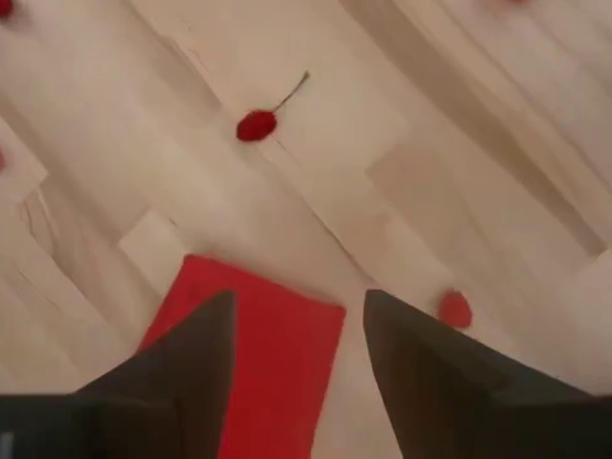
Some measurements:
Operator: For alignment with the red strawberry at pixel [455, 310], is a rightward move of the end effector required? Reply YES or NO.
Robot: YES
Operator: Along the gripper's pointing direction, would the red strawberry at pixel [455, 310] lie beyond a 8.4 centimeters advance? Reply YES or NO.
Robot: YES
